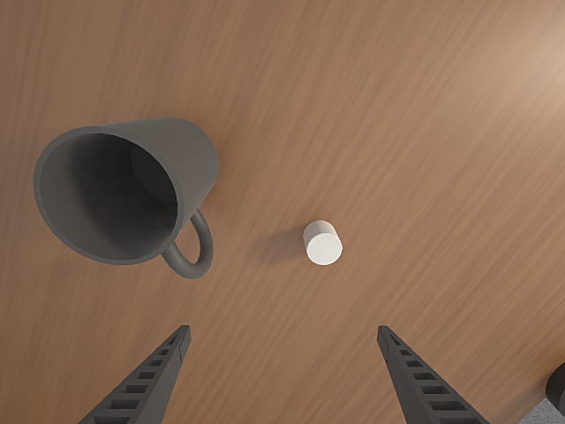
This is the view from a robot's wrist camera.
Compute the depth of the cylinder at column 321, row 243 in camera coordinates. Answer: 23.3 cm
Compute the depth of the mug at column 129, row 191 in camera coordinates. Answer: 21.8 cm
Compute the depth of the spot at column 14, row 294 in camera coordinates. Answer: 27.3 cm
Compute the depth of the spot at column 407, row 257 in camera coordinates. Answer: 27.2 cm
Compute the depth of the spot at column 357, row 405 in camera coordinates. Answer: 33.6 cm
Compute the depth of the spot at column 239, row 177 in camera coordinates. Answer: 24.2 cm
